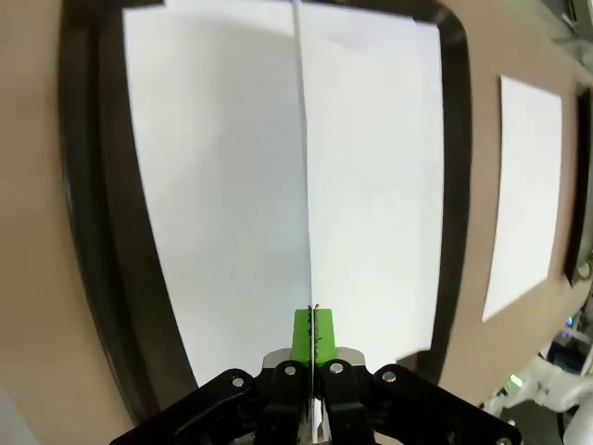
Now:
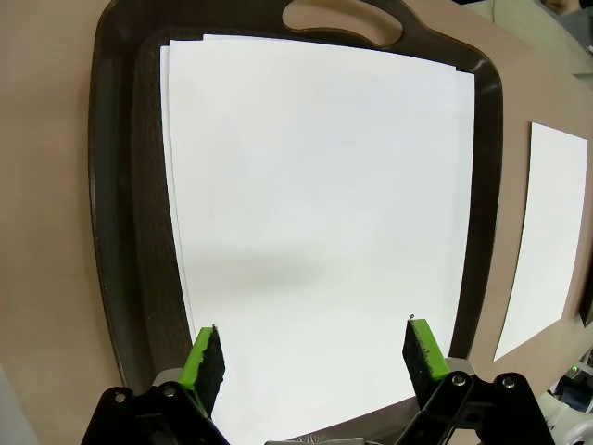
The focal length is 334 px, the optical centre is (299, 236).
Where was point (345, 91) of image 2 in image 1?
[305, 46]
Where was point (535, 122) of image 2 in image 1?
[504, 76]
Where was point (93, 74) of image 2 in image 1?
[59, 43]
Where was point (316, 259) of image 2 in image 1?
[286, 212]
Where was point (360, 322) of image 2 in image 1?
[338, 278]
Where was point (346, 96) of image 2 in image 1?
[307, 51]
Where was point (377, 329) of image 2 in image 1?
[356, 285]
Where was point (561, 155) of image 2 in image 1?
[533, 111]
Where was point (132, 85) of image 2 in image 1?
[96, 52]
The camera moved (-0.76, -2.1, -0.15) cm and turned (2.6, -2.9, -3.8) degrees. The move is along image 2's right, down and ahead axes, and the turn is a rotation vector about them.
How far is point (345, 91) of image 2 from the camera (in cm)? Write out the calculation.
Match in image 1: (305, 46)
Lens distortion: too large to triangulate
Depth ≈ 20.0 cm
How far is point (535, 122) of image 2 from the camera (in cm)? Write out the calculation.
Match in image 1: (504, 76)
Lens distortion: too large to triangulate
Depth ≈ 29.5 cm
